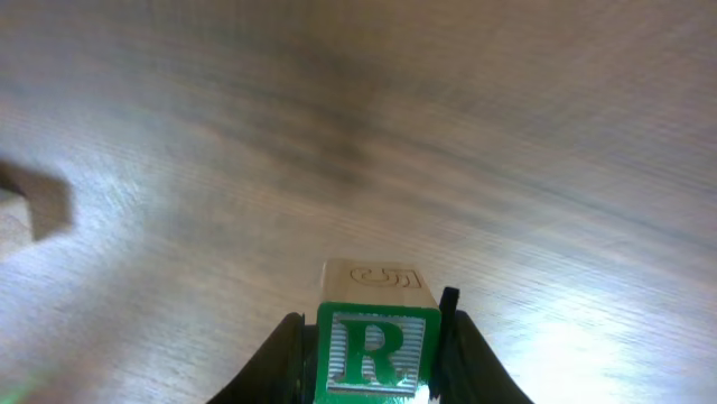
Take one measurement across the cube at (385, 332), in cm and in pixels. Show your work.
Real span ~ 2.6 cm
Opposite edges: (319, 331), (438, 334)
Span in the image = sqrt((438 - 319)**2 + (334 - 331)**2) = 119 px
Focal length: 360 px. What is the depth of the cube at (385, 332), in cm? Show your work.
Distance from the camera = focal length * real span / span in the image = 360 * 2.6 / 119 = 7.9 cm
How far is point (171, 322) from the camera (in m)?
0.201
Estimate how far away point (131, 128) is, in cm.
16.4
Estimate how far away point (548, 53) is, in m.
0.125
